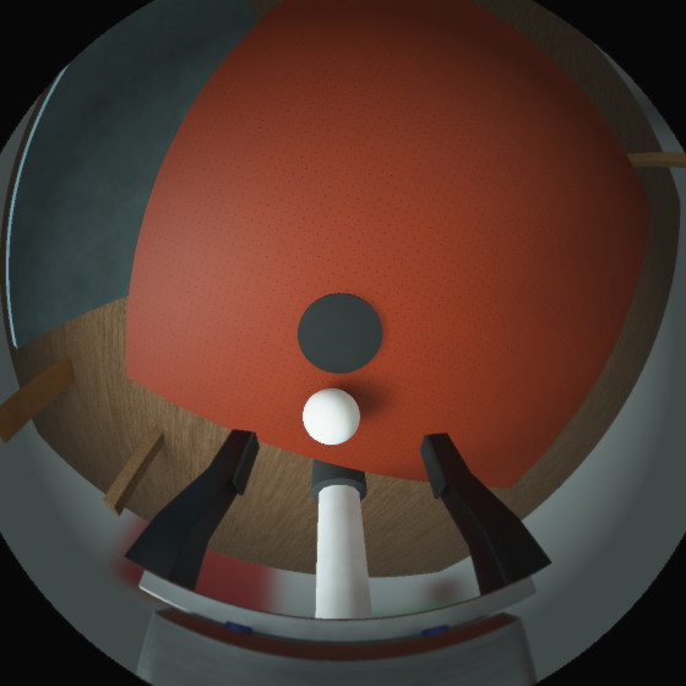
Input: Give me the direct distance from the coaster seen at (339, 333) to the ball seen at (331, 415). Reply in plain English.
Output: The Euclidean distance from the coaster seen at (339, 333) to the ball seen at (331, 415) measures 8.3 centimetres.
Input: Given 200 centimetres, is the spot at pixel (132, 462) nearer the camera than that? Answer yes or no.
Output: Yes.
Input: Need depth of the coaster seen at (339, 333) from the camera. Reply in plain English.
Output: Looking through the camera, the coaster seen at (339, 333) is about 24.8 centimetres away.
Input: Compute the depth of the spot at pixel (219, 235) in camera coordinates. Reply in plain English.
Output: The estimated depth of the spot at pixel (219, 235) from the camera is 20.7 centimetres.
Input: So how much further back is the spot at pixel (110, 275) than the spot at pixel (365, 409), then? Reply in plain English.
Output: The front-to-back separation from the spot at pixel (365, 409) back to the spot at pixel (110, 275) is 6.6 centimetres.
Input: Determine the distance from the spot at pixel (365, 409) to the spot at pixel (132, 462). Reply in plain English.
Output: The direct distance between the spot at pixel (365, 409) and the spot at pixel (132, 462) works out to 179.9 centimetres.
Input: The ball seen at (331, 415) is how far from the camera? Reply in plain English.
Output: The ball seen at (331, 415) has a depth from the camera of 22.6 centimetres.
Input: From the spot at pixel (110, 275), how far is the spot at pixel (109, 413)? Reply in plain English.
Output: Taking depth into account, the spot at pixel (110, 275) and the spot at pixel (109, 413) are 202.4 centimetres apart.
